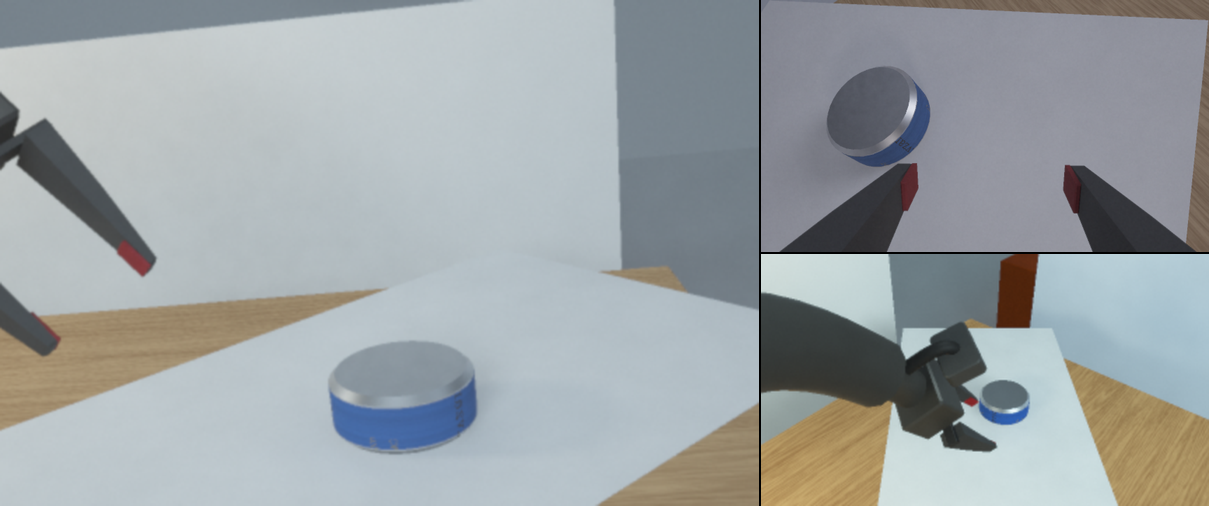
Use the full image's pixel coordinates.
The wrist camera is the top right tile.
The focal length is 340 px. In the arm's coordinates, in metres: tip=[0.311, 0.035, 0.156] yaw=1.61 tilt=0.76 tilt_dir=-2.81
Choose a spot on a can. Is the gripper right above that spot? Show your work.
Can: pixel (878, 117)
Where the gripper would land, going straight down: (1030, 220)
Error right in the image ≈ -0.113 m
Error up in the image ≈ 0.078 m
Image right, in the arm's axes = (cos(yaw), sin(yaw)) = (cos(1.61), sin(1.61)) = (-0.039, 0.999)
Image up, in the arm's axes = (-sin(yaw), cos(yaw)) = (-0.999, -0.039)
Move = error right × image right + error up × image up = -0.113 × (-0.039, 0.999) + 0.078 × (-0.999, -0.039) = (-0.074, -0.116) m
Goal = tip + move = (0.311, 0.035) + (-0.074, -0.116) = (0.237, -0.081) m
Distance to move = √((-0.074)² + (-0.116)²) = 0.138 m
Lined up (within 0.02 m)? 0.138 ≥ 0.02, so no
